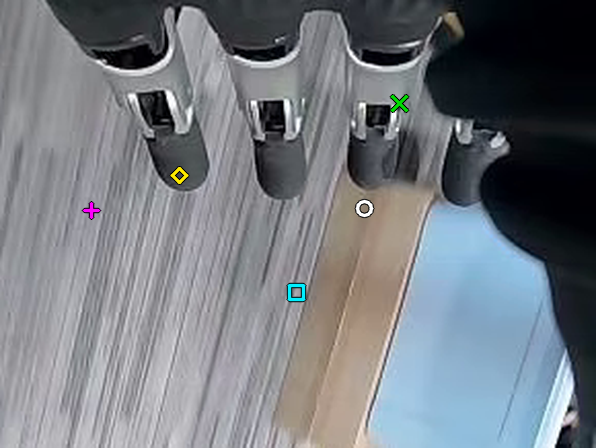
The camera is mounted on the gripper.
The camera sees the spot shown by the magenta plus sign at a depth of 656 mm.
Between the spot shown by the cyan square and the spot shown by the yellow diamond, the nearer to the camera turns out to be the spot shown by the yellow diamond.
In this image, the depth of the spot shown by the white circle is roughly 888 mm.
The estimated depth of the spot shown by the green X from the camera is 162 mm.
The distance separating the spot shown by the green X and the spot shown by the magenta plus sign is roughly 546 mm.
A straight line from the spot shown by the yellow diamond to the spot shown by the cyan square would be 746 mm long.
